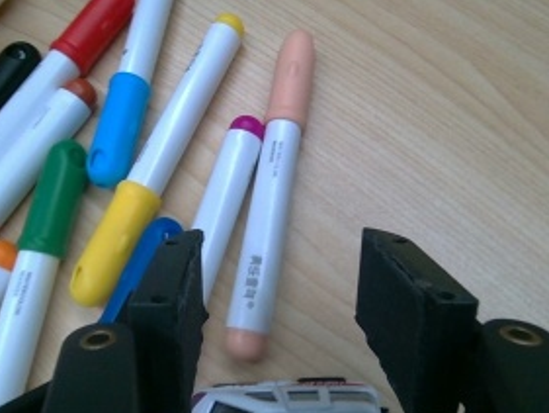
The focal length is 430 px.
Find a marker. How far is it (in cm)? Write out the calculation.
Pixel: (251, 306)
Edges: (253, 191), (288, 198)
Size in the image = sqrt((288 - 253)^2 + (198 - 191)^2) = 36 px
Physical size: about 1.3 cm
Distance from the camera = focal length * physical size / size in the image = 430 * 1.3 / 36 = 15.5 cm
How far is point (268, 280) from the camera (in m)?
0.14
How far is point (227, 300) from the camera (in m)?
0.16
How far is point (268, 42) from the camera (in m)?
0.19
